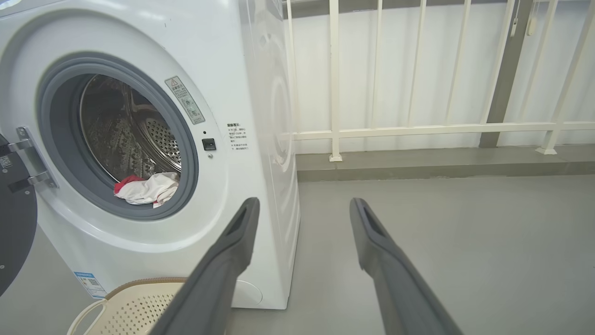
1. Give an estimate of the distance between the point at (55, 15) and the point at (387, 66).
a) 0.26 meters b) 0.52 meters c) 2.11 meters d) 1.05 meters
d
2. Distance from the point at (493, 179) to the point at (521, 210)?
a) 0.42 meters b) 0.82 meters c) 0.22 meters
c
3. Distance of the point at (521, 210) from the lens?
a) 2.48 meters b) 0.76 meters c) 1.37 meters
b
